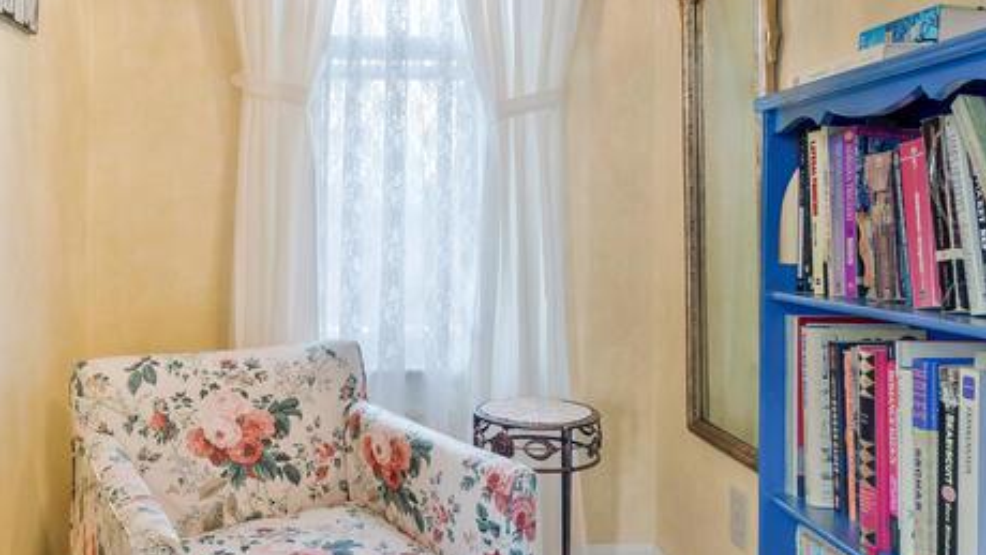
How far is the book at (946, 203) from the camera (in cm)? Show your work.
Edges: (935, 118), (954, 312)
Real size ≈ 22.2 cm
Apparent size = √((954 - 935)² + (312 - 118)²) = 195 px
Focal length ≈ 990 px
Distance = focal length · real size / apparent size = 990 · 22.2 / 195 = 112.7 cm
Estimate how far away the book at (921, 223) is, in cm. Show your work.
Edges: (911, 139), (927, 310)
Real size ≈ 20.2 cm
Apparent size = √((927 - 911)² + (310 - 139)²) = 172 px
Distance = focal length · real size / apparent size = 990 · 20.2 / 172 = 116.3 cm
